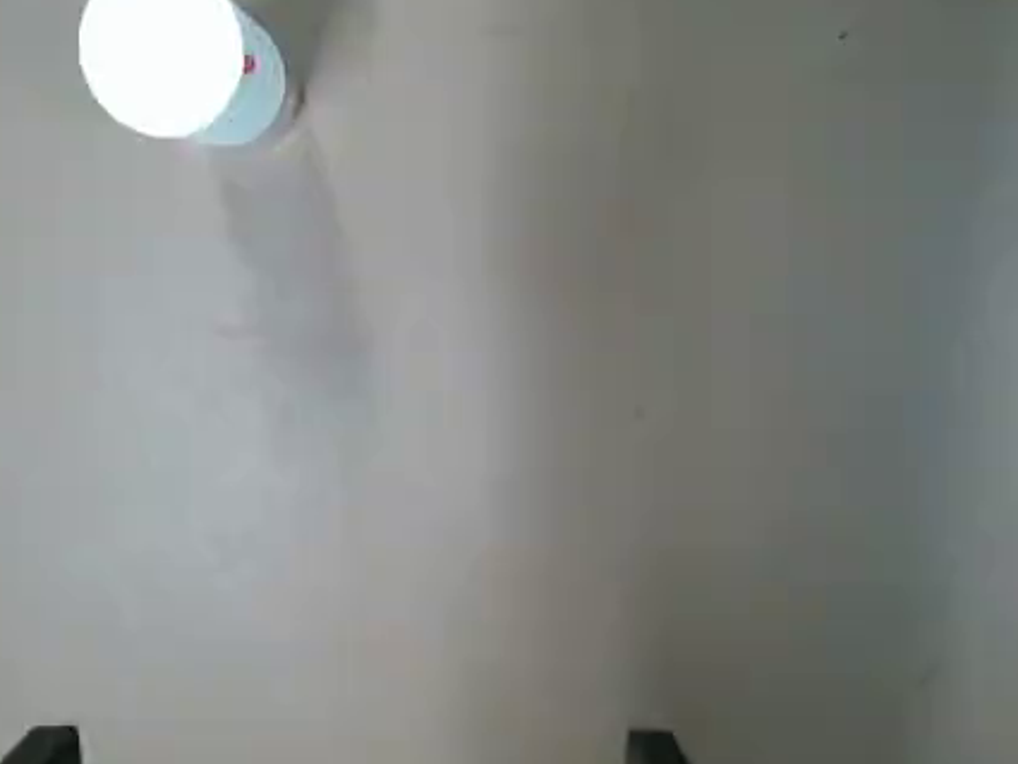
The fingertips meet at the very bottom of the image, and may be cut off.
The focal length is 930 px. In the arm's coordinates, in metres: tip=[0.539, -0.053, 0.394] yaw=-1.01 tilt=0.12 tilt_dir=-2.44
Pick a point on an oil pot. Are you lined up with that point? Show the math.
Oil pot: at (168, 51)
Where the gripper would land: (394, 362)
Error right in the image: about -0.076 m
Error up in the image: about 0.142 m
Image right, in the arm's axes = (cos(yaw), sin(yaw)) = (cos(-1.01), sin(-1.01)) = (0.532, -0.847)
Image up, in the arm's axes = (-sin(yaw), cos(yaw)) = (0.847, 0.532)
Move = error right * image right + error up * image up = -0.076 * (0.532, -0.847) + 0.142 * (0.847, 0.532) = (0.080, 0.140) m
Target = tip + move = (0.539, -0.053) + (0.080, 0.140) = (0.619, 0.087) m
Distance to move = sqrt(0.080^2 + 0.140^2) = 0.161 m
Lined up (within 0.02 m)? 0.161 >= 0.02, so no
